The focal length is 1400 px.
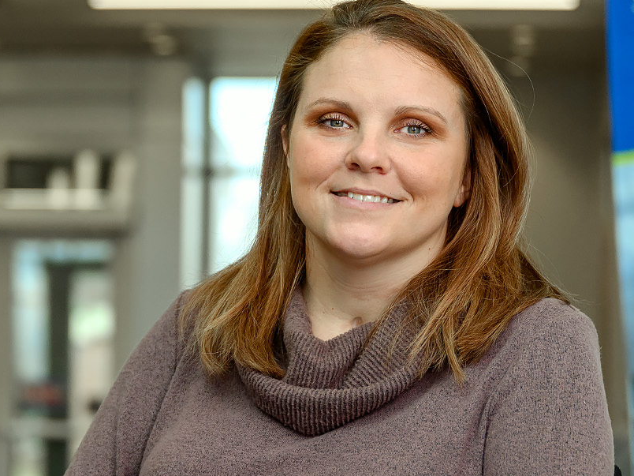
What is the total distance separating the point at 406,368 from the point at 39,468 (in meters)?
9.98

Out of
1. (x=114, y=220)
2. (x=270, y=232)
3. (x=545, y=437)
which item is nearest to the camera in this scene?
(x=545, y=437)

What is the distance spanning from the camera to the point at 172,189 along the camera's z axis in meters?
11.0

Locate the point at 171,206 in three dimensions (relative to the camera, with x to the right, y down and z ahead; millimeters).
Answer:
(-1143, -247, 10947)

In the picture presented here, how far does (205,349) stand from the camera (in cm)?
168

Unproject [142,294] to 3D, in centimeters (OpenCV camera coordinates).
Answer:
(-137, 45, 1092)

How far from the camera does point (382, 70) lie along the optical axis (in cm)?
163

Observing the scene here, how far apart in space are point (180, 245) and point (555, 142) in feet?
10.6

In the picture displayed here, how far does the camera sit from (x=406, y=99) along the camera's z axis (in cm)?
163

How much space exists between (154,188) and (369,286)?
9360 millimetres

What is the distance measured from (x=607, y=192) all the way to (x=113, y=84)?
4.11 m

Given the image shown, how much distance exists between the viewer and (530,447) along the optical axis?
4.75 ft

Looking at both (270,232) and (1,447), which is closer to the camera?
(270,232)

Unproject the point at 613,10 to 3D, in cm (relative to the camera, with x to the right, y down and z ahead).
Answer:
(71, -54, 339)

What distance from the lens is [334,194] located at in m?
1.65

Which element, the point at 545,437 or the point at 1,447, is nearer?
the point at 545,437

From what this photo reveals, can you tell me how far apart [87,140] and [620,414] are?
4.87 m

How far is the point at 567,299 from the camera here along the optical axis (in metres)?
1.66

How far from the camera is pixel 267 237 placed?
1.82 metres

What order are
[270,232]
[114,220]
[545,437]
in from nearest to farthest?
[545,437], [270,232], [114,220]

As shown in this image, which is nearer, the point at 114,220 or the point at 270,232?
the point at 270,232

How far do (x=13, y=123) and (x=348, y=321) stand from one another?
9.68 m

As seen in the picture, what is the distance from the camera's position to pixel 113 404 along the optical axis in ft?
5.73
